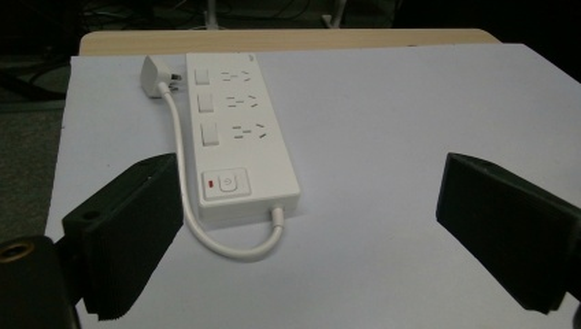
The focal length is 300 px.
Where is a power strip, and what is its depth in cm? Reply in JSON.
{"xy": [247, 184], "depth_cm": 24.8}
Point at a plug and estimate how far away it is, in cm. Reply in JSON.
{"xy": [156, 73], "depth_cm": 30.6}
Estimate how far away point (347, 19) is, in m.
1.889
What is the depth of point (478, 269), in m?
0.259
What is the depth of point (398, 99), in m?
0.399
